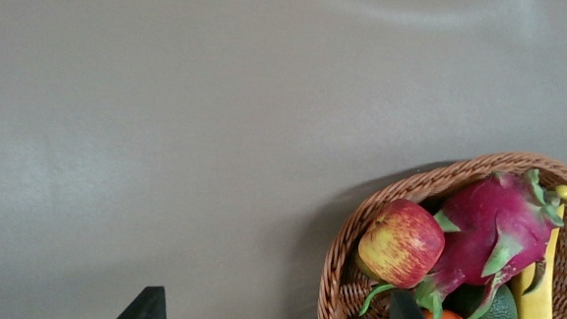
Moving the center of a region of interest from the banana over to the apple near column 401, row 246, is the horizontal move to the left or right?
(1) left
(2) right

(1) left

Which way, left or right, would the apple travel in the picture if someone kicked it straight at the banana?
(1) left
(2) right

(2) right

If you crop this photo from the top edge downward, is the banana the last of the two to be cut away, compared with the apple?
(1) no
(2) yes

(2) yes

